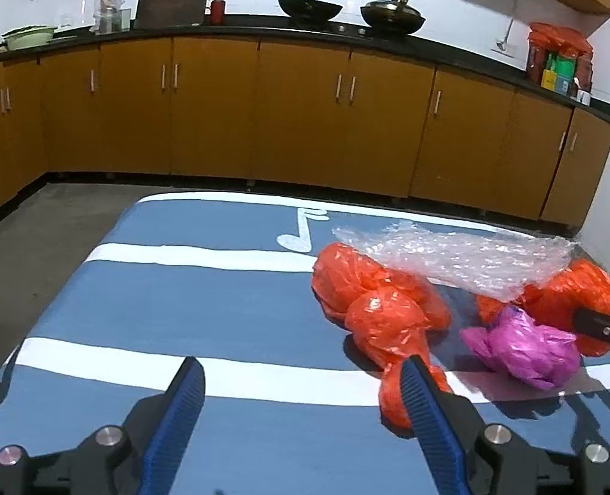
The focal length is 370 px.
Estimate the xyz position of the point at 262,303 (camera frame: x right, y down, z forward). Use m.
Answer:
(-0.032, 0.041, 0.270)

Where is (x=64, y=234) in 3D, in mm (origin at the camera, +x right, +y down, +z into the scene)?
(-954, -67, 1231)

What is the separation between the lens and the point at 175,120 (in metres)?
1.489

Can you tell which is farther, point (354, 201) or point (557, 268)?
point (354, 201)

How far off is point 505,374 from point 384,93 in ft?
4.699

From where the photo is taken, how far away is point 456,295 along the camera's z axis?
1.005ft

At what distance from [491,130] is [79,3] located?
245.4 centimetres

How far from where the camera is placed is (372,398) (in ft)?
0.669

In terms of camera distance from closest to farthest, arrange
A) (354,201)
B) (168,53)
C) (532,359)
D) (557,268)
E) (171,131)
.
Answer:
1. (532,359)
2. (557,268)
3. (168,53)
4. (171,131)
5. (354,201)

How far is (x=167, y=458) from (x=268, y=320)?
18.3 cm

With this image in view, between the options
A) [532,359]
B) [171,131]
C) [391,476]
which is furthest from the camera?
[171,131]

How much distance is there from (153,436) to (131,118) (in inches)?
67.54

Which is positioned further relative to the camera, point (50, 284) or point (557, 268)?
point (50, 284)

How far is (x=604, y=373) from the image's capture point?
8.99 inches

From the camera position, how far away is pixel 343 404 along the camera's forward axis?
19.9 centimetres

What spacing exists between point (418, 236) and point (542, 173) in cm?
177.9

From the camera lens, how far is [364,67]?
4.537ft

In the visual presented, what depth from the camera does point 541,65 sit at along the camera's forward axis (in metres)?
1.641

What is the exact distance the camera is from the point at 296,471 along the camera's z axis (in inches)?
6.23

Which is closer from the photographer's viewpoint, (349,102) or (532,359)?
(532,359)

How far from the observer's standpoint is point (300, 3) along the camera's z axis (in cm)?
140.1

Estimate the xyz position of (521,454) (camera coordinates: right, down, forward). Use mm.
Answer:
(48, 45, 61)

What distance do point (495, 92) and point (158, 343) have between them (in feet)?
5.583
